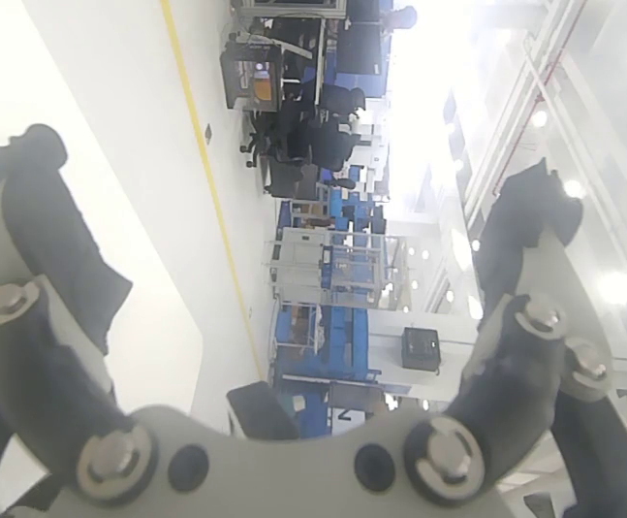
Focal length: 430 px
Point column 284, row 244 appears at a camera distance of 5670 mm.
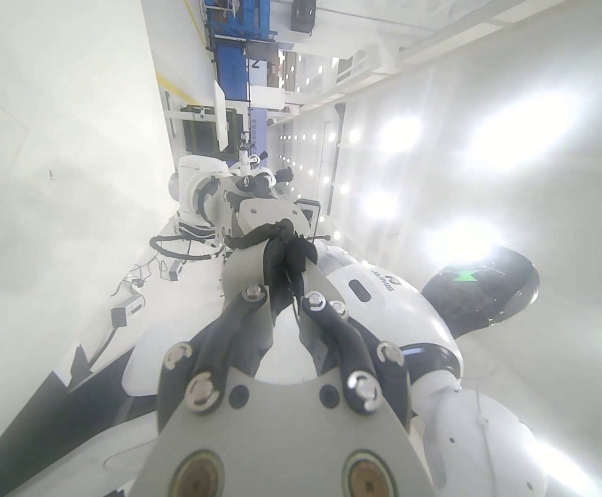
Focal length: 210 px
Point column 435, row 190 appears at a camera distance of 4149 mm.
